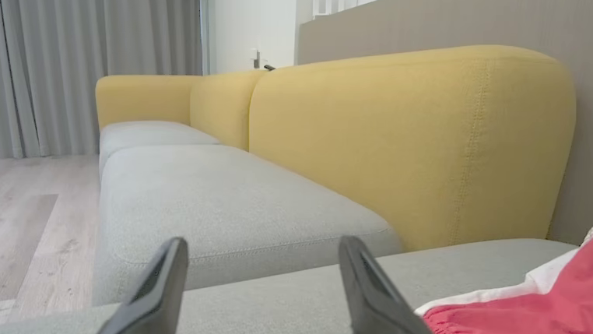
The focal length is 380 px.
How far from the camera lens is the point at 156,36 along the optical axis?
11.437ft

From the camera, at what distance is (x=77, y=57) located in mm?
3204

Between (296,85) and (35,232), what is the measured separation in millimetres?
1257

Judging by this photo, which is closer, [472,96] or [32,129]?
[472,96]

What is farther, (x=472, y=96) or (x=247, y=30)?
(x=247, y=30)

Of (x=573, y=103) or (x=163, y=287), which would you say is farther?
(x=573, y=103)

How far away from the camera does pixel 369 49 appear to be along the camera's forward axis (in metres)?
1.473

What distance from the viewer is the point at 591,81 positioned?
83.1 centimetres

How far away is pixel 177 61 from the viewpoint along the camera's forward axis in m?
3.596

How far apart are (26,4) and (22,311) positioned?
9.859 feet

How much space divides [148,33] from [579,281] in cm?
371.4

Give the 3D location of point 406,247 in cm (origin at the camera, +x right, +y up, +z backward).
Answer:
(23.6, -17.5, -82.3)

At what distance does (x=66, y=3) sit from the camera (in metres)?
3.116

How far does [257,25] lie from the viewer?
94.52 inches

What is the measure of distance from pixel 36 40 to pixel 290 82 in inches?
110.53

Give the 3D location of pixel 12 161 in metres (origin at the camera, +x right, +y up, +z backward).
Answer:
(-2.323, 0.061, -2.909)

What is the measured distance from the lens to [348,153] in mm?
1018
